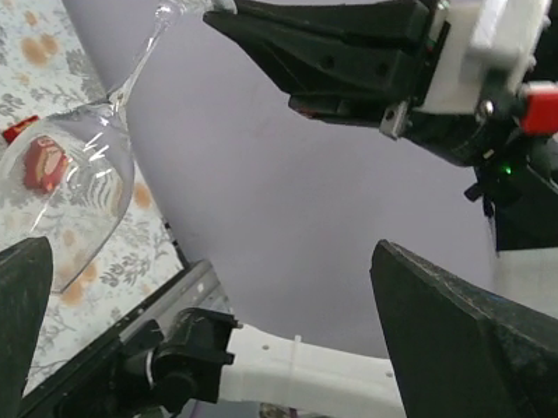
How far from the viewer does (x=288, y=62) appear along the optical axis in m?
0.334

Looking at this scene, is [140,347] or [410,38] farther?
[140,347]

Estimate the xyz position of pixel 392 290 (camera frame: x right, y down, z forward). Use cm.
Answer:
(2.7, 2.0, 13.9)

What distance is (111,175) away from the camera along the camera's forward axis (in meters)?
0.296

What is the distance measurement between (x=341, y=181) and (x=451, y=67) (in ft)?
1.553

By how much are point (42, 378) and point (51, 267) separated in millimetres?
426

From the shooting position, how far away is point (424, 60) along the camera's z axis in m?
0.298

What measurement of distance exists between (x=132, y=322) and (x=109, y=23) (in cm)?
43.7

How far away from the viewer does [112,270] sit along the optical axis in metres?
0.657

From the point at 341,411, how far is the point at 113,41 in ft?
1.932

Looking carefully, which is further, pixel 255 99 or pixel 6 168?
pixel 255 99

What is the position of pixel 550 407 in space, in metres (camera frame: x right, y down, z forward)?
(0.035, 0.026, 0.076)

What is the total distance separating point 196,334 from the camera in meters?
0.541

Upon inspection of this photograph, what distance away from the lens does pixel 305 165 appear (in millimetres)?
769

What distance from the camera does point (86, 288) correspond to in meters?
0.603

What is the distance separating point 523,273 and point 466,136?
0.124m

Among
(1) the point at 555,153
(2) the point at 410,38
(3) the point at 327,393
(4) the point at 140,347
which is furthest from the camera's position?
(4) the point at 140,347

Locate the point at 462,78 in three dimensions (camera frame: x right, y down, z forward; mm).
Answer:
(89, -64, 277)

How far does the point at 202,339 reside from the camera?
0.538m

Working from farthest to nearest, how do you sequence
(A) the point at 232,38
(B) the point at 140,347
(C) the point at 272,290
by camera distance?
(C) the point at 272,290 → (B) the point at 140,347 → (A) the point at 232,38

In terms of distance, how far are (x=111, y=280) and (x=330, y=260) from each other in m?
0.320

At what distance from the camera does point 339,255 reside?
2.641ft
